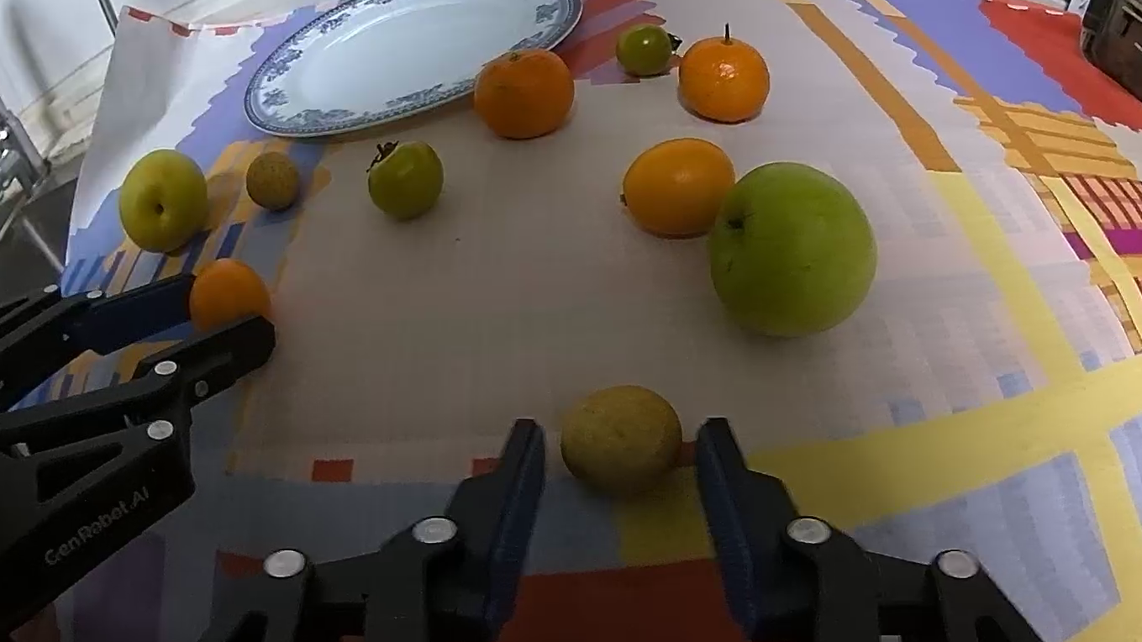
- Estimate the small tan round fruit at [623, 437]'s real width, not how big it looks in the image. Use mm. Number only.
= 27
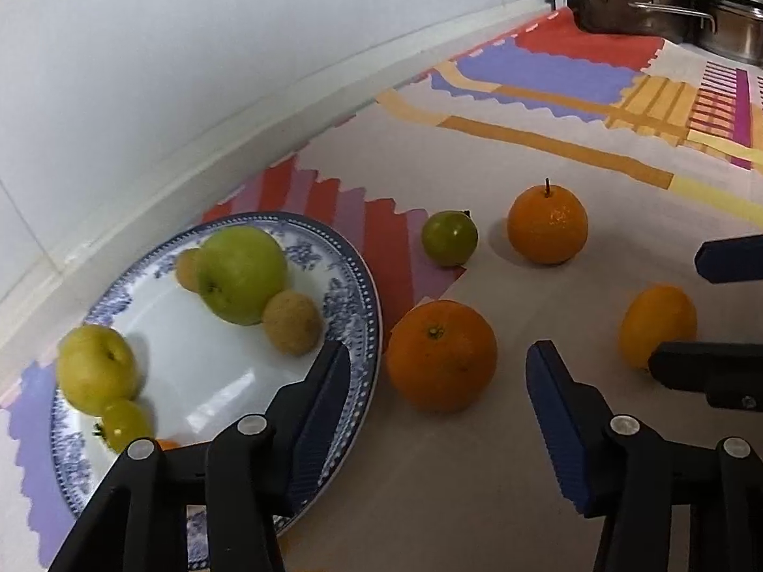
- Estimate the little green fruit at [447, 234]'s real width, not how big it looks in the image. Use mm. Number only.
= 27
